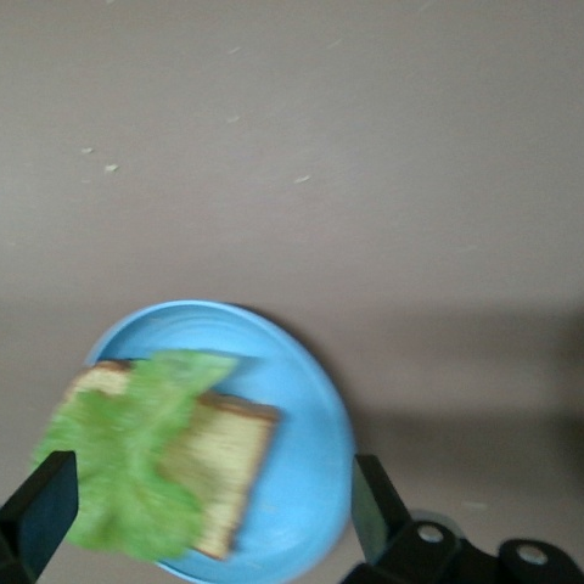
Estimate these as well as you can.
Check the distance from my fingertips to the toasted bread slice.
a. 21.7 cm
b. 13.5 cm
b
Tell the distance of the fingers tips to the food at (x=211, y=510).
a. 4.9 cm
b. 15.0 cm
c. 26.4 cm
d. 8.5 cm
b
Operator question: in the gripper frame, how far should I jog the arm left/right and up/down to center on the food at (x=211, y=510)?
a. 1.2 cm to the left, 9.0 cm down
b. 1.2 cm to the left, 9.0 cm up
a
